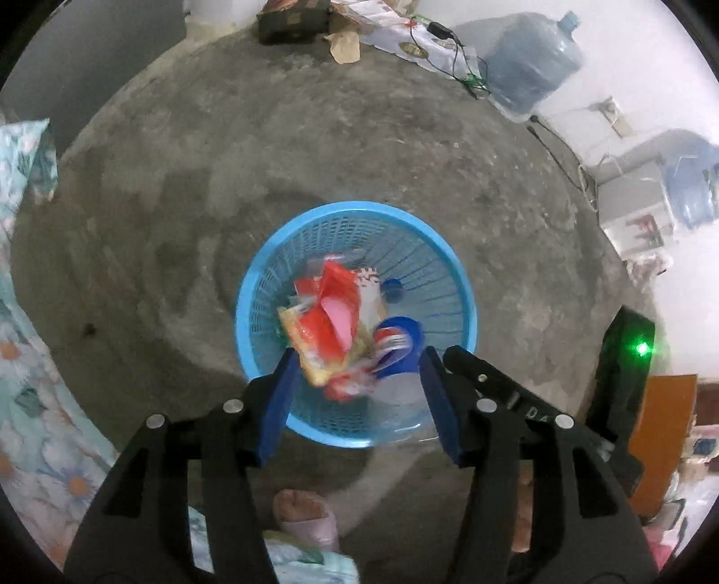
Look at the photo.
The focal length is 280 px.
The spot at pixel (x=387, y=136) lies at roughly 22 in from the camera.
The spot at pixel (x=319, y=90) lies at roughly 21 in from the camera.
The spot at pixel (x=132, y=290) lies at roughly 15 in from the camera.
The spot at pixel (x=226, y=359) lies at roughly 16 in from the camera.
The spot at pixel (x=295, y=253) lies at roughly 12 in from the camera.
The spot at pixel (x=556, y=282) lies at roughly 25 in from the camera.
